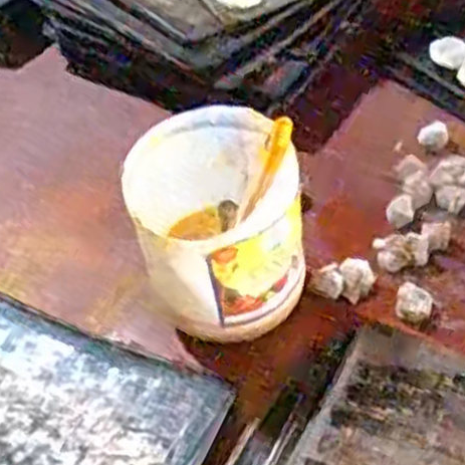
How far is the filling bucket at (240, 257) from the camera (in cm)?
73.2
